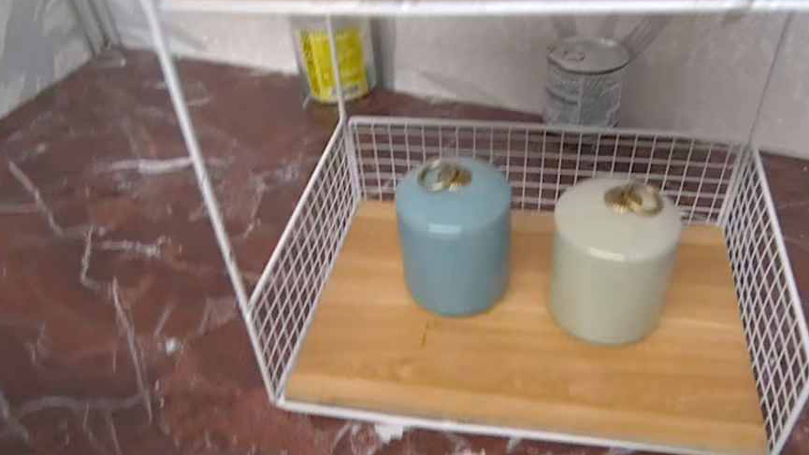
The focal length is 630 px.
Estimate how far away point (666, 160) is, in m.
0.573
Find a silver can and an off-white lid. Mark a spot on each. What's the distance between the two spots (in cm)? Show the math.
Silver can: pixel (586, 63), depth ~ 57.2 cm
Off-white lid: pixel (617, 219), depth ~ 36.2 cm
Difference in the image plane ~ 15.6 cm
Depth difference = 57.2 - 36.2 = 21.0 cm
Total distance = sqrt(difference in the image plane**2 + depth difference**2) = sqrt(15.6**2 + 21.0**2) = 26.2 cm
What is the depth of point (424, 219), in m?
0.379
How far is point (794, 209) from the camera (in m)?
0.520
